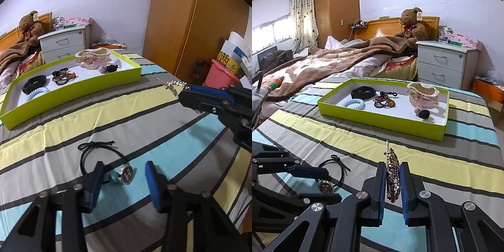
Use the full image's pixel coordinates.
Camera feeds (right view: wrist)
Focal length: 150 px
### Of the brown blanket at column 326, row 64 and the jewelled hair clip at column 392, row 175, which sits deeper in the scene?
The brown blanket

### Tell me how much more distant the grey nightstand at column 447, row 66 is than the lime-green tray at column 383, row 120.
61.9 cm

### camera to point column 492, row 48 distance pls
83.0 cm

